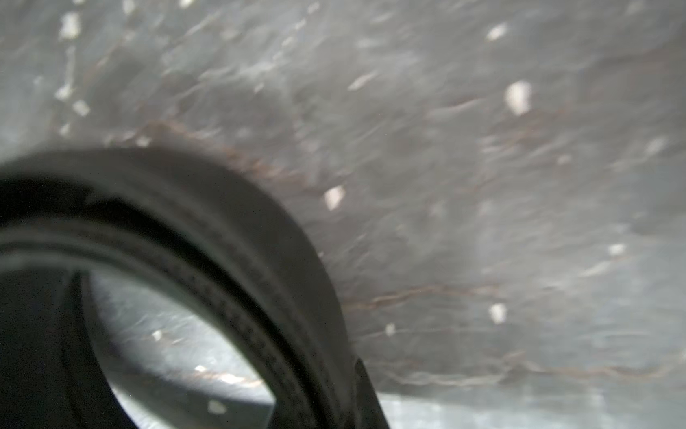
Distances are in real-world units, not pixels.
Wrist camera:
The Euclidean distance from the point at (590,258) to the point at (149,346) measures 5.8 inches.
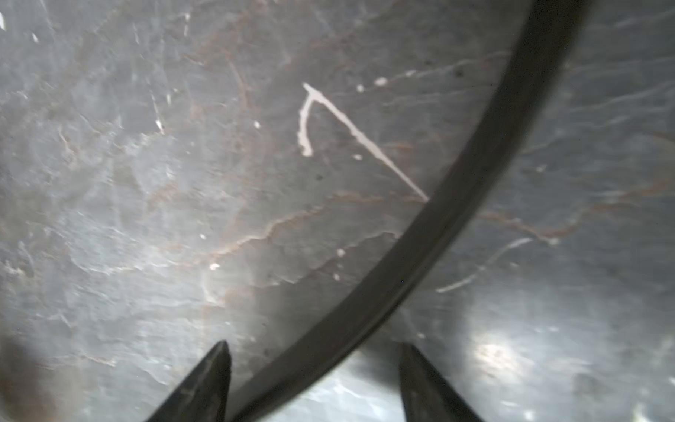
The Euclidean distance from the point at (236,399) to the strap at (477,172) measures 4.1 inches.
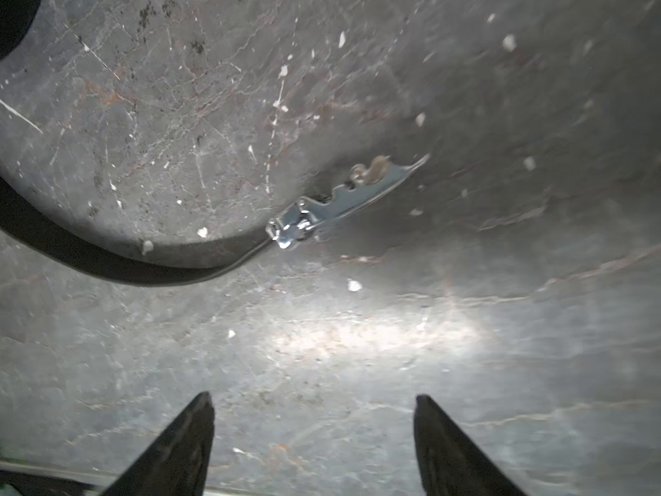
The Euclidean distance from the loose belt at (63,253) to the point at (436,98) measures 11.5 inches.
